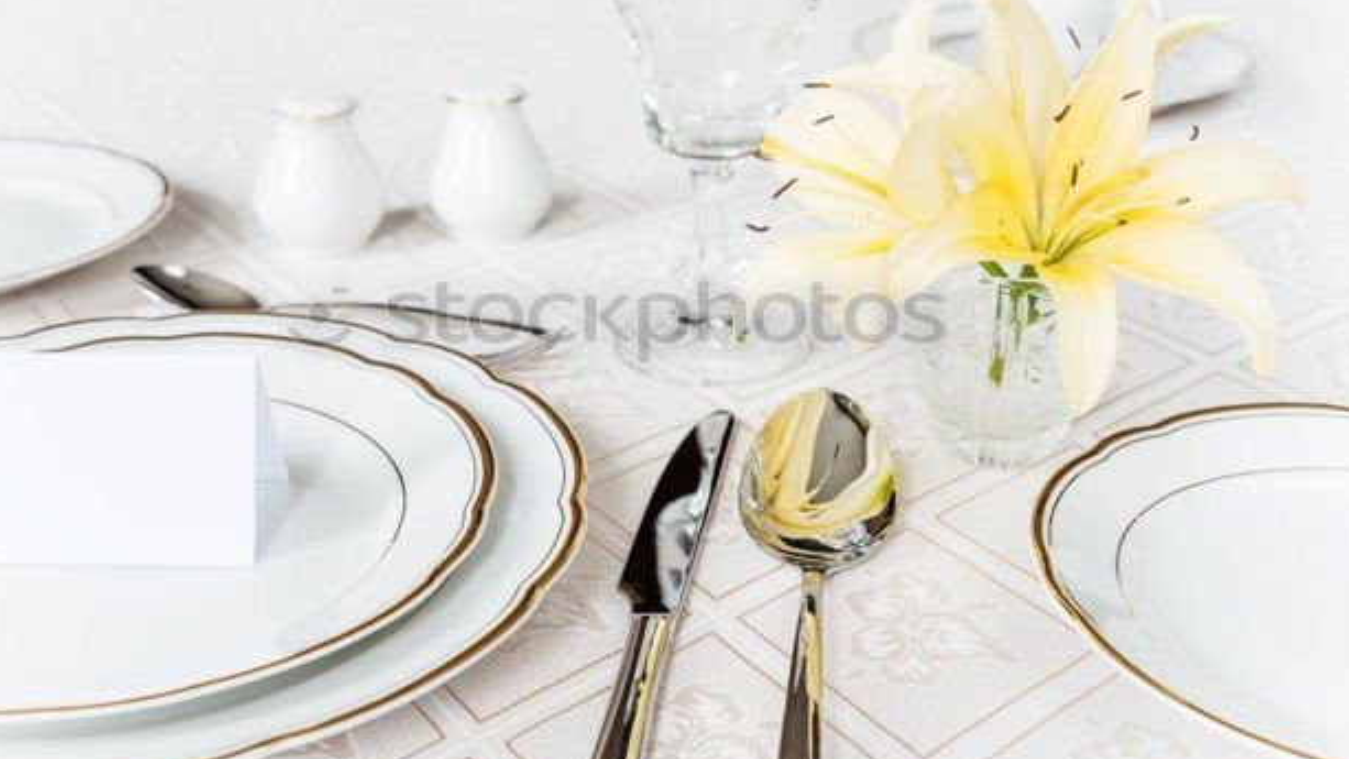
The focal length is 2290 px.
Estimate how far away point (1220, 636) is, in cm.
56.2
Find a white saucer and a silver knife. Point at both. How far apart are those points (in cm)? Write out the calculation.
White saucer: pixel (1174, 71), depth ≈ 97.5 cm
Silver knife: pixel (659, 595), depth ≈ 58.8 cm
Offset across the image ≈ 28.7 cm
Depth offset = 97.5 - 58.8 = 38.7 cm
Straight-line distance = sqrt(offset across the image^2 + depth offset^2) = sqrt(28.7^2 + 38.7^2) = 48.2 cm
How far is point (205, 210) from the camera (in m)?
0.855
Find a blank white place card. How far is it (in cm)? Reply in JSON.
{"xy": [113, 458], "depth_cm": 59.2}
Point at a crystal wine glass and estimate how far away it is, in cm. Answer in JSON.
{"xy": [714, 78], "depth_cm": 72.7}
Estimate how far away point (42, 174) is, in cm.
85.0
